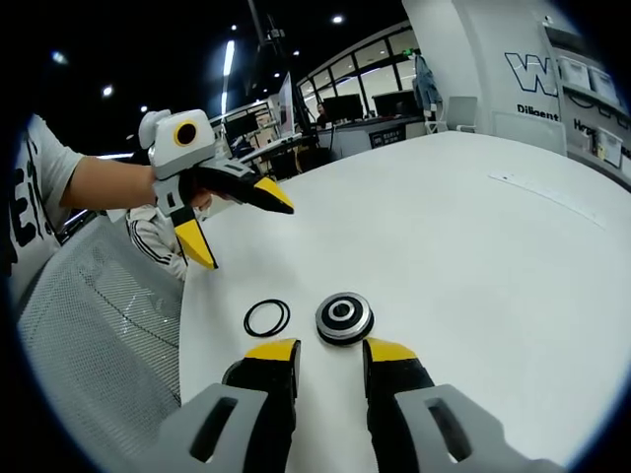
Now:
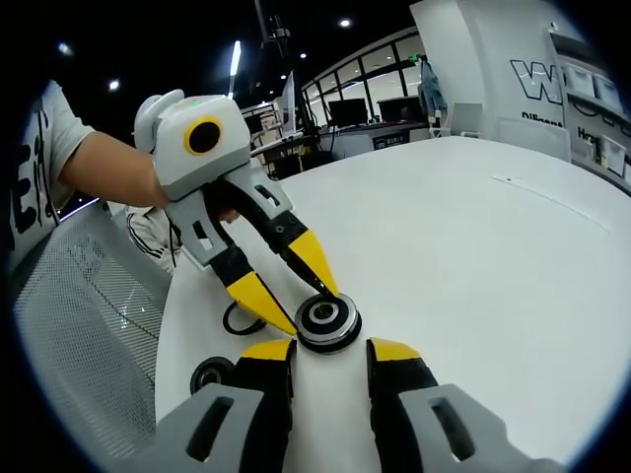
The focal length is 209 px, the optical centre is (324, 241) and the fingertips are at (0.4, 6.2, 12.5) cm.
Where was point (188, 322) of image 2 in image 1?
[210, 327]
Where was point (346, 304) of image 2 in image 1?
[360, 302]
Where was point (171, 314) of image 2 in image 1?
[190, 320]
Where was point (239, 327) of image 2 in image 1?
[260, 330]
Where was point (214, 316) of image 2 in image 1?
[235, 320]
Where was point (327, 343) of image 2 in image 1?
[345, 338]
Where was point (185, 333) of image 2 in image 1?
[208, 338]
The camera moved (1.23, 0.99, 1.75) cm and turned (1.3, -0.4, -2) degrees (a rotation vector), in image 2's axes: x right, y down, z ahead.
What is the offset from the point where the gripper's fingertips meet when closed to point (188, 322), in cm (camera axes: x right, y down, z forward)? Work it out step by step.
Match in image 1: (210, 327)
Lens distortion: too large to triangulate
Depth by eye ≈ 16.9 cm
Right of the camera ≈ -13.9 cm
Down from the camera ≈ 8.3 cm
Offset = (right, down, depth) - fingertips = (-13.9, 8.3, 16.9) - (0.4, 6.2, 12.5) = (-14.3, 2.1, 4.4) cm
Between the fingers? no
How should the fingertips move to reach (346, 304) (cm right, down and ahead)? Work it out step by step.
Match in image 1: (360, 302)
Lens distortion: small
With the camera's turn undone = (360, 302) rotated by (-1.3, 0.4, 2) degrees = (360, 309)
Parallax in x = 360 - 346 = 14 px
Pixels from centre = 360 - 324 = 36 px
Depth = (focal length · move right - pixels from centre · move ahead) / parallax = (209 · 1.23 - 36 · 1.75) / 14 = (257.07 - 63) / 14 = 194.07 / 14 = 13.9 cm
Right of the camera = (x - centre x) · depth / focal length = (346 - 324) · 13.9 / 209 = 1.5 cm
Down from the camera = (y - centre y) · depth / focal length = (304 - 241) · 13.9 / 209 = 4.2 cm
Offset = (right, down, depth) - fingertips = (1.5, 4.2, 13.9) - (0.4, 6.2, 12.5) = (1.1, -2.0, 1.4) cm
Between the fingers? no
